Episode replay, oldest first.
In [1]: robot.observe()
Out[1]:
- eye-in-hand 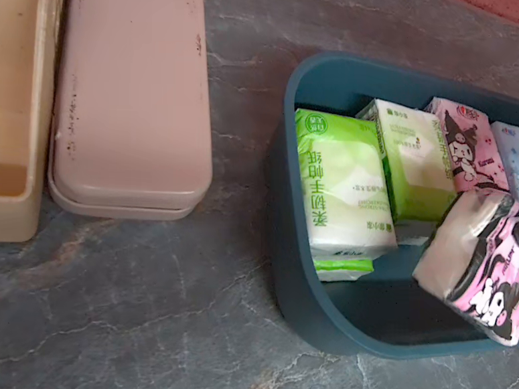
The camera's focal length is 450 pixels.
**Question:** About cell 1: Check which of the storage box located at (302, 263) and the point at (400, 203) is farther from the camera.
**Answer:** point at (400, 203)

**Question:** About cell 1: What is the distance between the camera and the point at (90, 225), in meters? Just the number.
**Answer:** 0.246

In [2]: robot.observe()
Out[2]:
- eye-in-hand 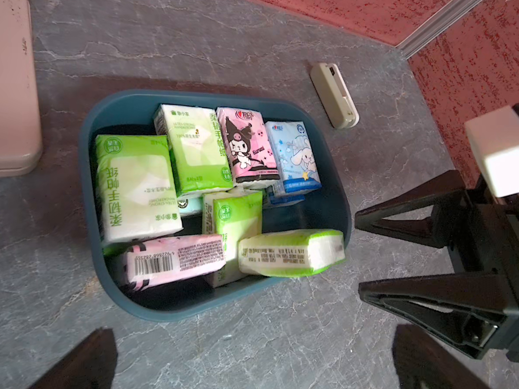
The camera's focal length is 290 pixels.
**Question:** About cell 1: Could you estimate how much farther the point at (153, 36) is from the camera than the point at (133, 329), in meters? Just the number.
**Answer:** 0.036

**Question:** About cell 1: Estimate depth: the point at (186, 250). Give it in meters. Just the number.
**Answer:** 0.255

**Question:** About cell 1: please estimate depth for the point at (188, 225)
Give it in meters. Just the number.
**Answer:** 0.261

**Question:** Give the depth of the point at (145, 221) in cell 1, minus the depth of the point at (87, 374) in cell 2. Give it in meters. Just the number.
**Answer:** 0.173

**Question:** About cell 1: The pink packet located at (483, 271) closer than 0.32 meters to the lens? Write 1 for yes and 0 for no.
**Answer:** 1

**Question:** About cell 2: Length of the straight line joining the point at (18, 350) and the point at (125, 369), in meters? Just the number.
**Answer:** 0.070

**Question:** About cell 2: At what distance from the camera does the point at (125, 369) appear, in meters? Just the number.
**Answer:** 0.225

